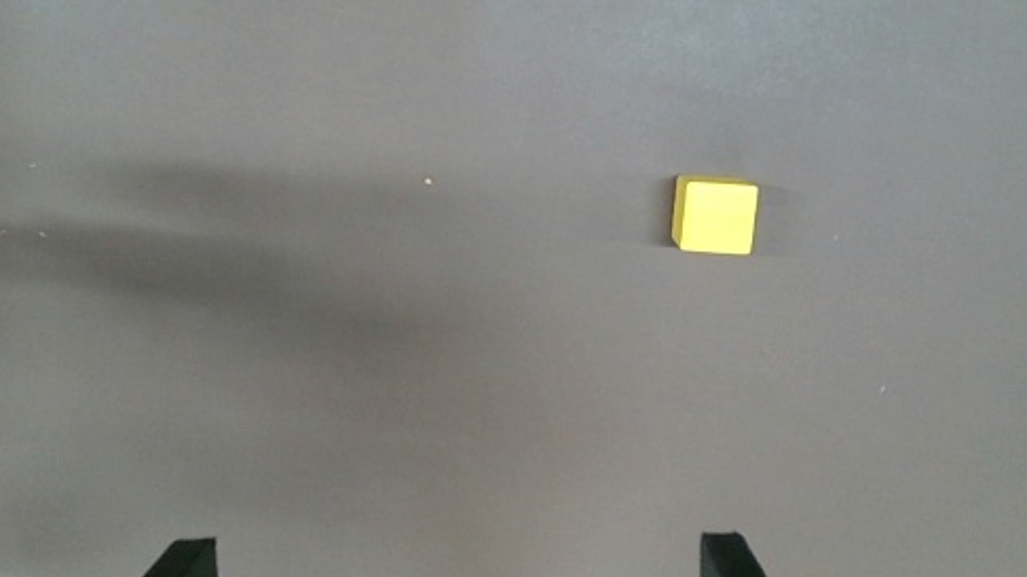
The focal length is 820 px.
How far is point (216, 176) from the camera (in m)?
0.633
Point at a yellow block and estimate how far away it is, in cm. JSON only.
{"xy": [713, 208], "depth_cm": 57.2}
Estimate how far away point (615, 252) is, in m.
0.630
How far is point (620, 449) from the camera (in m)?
0.663
